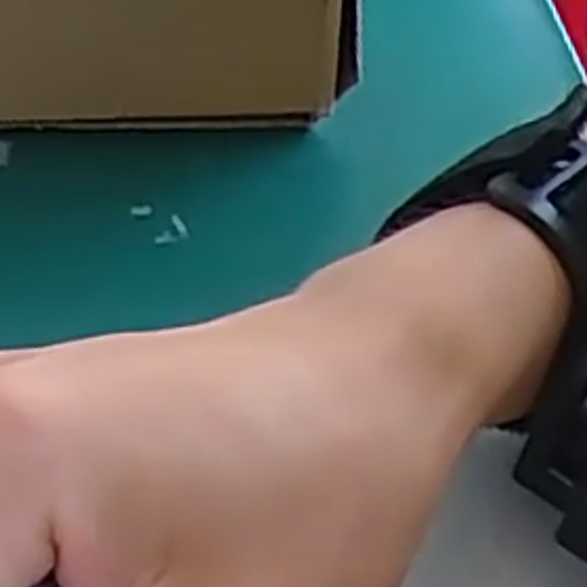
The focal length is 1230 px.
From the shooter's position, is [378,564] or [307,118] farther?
[307,118]

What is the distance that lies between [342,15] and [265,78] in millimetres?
31

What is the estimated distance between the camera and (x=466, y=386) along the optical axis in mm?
206

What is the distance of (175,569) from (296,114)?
25.4 centimetres

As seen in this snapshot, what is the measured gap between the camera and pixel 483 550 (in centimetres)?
26.5

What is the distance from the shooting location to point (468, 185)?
0.827 ft

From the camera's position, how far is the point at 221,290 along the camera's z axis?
0.37 metres

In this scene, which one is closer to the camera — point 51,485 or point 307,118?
point 51,485

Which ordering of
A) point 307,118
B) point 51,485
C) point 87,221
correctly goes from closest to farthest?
point 51,485, point 87,221, point 307,118

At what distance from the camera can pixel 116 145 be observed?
394 mm

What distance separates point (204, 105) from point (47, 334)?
93 millimetres

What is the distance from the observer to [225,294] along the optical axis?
0.37m

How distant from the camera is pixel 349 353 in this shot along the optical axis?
0.20 meters

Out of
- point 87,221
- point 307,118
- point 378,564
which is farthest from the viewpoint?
point 307,118

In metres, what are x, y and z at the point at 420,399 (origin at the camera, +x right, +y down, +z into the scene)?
(0.020, 0.017, 0.198)

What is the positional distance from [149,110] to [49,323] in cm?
8.2

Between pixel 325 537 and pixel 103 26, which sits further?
pixel 103 26

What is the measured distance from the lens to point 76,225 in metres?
0.36

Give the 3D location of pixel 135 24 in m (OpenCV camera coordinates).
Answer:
(-0.048, -0.082, 0.374)

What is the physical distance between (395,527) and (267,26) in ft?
0.74

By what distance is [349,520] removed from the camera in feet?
0.59

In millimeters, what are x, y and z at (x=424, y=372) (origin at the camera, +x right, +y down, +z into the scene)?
(21, 13, 201)

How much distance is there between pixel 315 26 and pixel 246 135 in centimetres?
4.3
